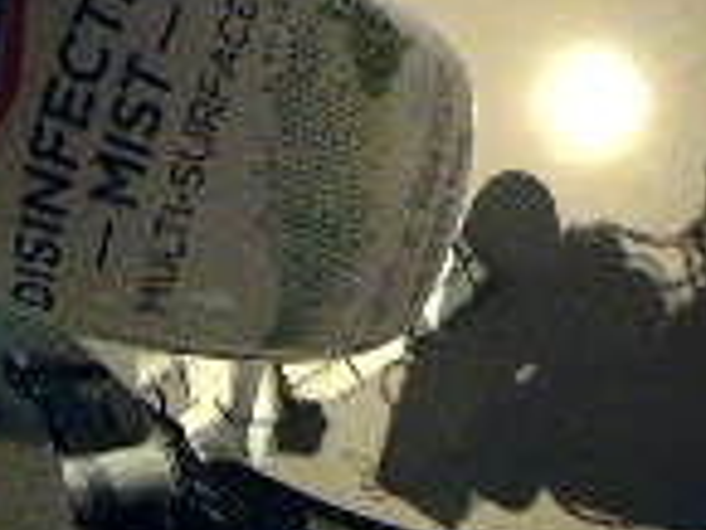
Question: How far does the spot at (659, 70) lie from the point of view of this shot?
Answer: About 11.9 centimetres.

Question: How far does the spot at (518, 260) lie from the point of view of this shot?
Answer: About 17.9 centimetres.

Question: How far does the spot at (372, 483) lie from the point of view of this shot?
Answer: About 25.6 centimetres.

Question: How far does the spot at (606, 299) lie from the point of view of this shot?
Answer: About 15.2 centimetres.

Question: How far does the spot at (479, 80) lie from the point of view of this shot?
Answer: About 18.3 centimetres.

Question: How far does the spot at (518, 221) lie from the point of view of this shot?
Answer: About 17.7 centimetres.

